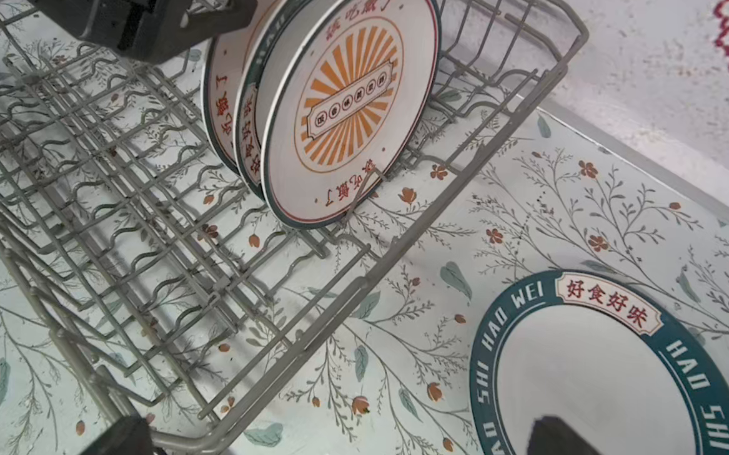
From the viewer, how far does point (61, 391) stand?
0.281 m

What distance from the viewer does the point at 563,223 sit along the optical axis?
38.4 cm

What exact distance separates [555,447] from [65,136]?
44.0 cm

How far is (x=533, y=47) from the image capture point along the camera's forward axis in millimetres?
461

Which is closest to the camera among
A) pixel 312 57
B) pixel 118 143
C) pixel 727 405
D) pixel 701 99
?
pixel 312 57

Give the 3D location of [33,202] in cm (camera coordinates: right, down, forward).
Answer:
(-27.9, -2.0, 33.7)

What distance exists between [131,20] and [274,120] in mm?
86

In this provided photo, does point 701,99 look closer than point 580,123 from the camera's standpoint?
Yes

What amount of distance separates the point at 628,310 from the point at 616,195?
0.118m

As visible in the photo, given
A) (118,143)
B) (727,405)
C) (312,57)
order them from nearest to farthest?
(312,57) < (727,405) < (118,143)

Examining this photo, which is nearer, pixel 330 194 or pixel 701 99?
pixel 330 194

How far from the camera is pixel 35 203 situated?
13.27 inches

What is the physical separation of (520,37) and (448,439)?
385 millimetres

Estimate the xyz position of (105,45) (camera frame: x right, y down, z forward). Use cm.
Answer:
(-10.1, -6.6, 15.3)

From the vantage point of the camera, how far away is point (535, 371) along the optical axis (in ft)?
1.031

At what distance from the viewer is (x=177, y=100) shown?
0.398 m

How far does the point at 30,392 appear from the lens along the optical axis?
0.913ft

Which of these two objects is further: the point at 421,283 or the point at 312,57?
the point at 421,283

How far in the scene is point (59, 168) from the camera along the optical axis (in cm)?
35.0

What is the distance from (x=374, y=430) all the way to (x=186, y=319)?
0.155 metres

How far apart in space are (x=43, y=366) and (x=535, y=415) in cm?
34.1

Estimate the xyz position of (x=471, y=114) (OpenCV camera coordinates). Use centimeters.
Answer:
(11.0, -11.0, 43.4)

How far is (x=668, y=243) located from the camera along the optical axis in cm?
38.5
